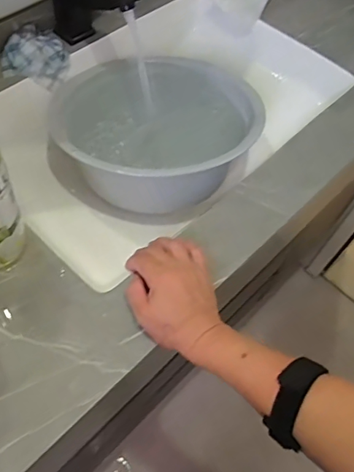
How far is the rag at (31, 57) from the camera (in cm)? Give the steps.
Edge pixels: (3, 47), (69, 66)
Real span ≈ 10.8 cm
Span in the image = √((69 - 3)² + (66 - 47)²) = 69 px
Focal length ≈ 460 px
Distance from the camera = focal length · real span / span in the image = 460 · 10.8 / 69 = 72.0 cm
